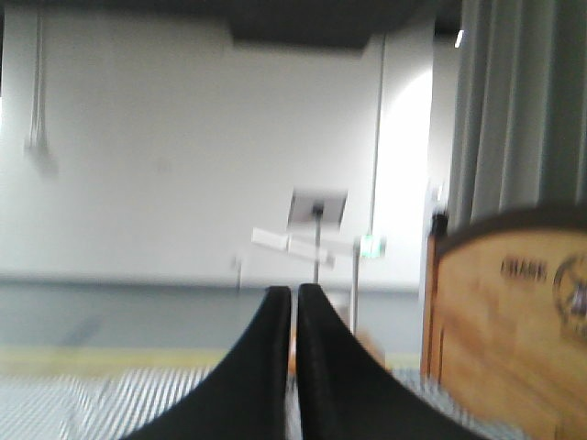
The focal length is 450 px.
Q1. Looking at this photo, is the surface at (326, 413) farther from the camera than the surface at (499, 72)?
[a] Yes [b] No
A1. b

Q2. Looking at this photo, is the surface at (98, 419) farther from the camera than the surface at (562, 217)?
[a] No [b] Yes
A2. b

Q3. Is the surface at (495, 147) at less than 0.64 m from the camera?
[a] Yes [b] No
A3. b

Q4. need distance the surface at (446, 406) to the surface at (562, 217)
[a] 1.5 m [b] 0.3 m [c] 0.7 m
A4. c

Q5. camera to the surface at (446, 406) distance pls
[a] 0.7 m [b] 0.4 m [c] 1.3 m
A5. c

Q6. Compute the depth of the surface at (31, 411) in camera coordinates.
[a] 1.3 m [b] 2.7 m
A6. a

